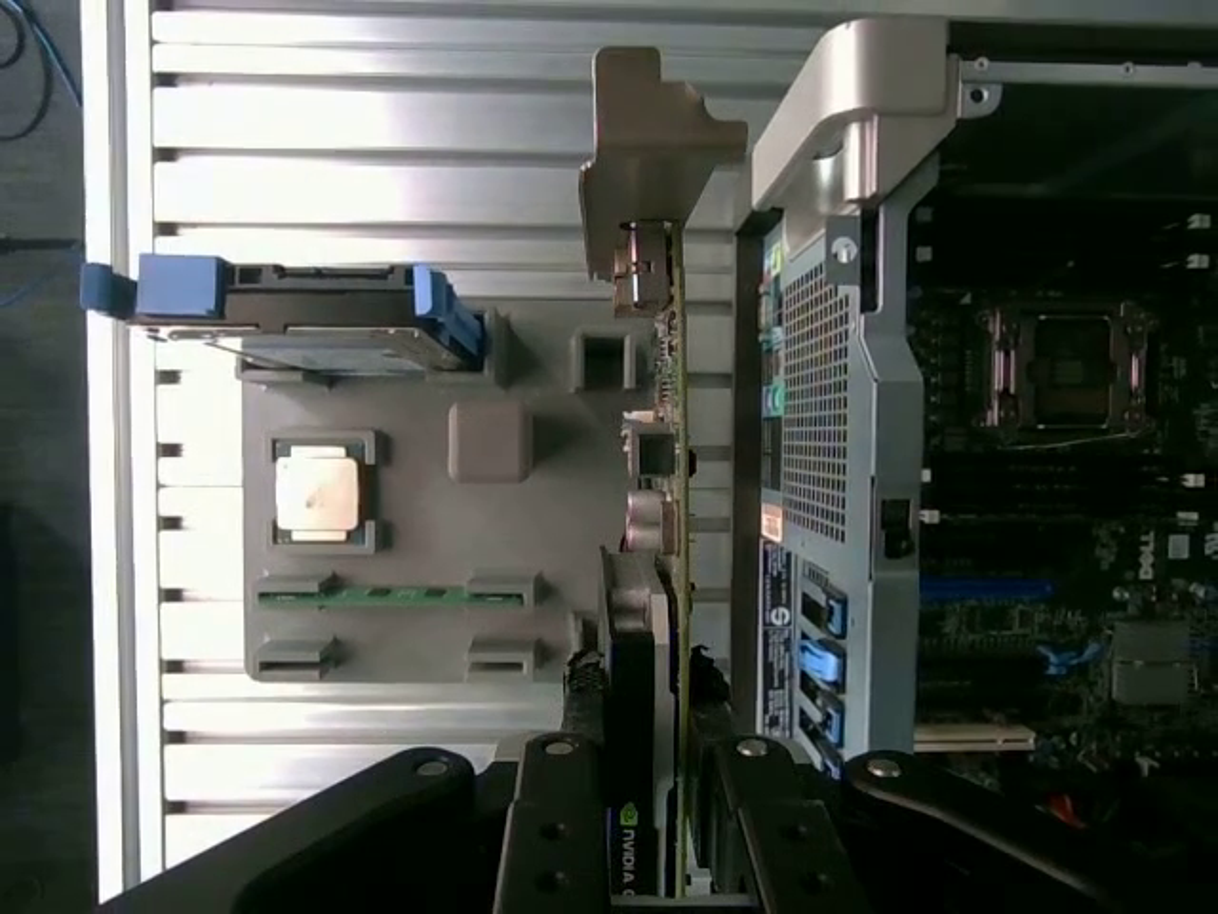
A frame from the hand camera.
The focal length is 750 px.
<question>What gripper opening do I need for the CPU socket seen at (1068, 360) (inches)?</question>
<answer>3.5 inches wide.</answer>
<question>Say the depth of the CPU socket seen at (1068, 360). In inches, please.</question>
<answer>Depth: 15.7 inches.</answer>
